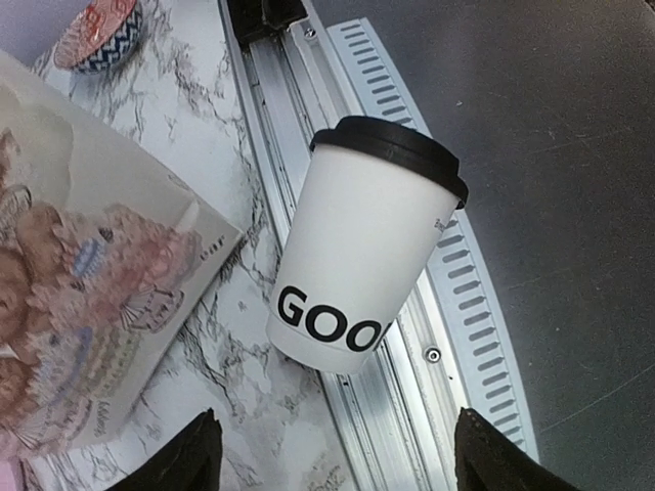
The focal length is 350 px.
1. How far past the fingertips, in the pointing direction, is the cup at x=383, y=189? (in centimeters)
7.5 centimeters
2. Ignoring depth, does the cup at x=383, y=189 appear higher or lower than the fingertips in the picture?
Higher
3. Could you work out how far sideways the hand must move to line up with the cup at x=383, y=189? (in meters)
Right by 0.019 meters
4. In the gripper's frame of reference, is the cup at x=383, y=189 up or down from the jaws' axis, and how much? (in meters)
Up by 0.052 meters
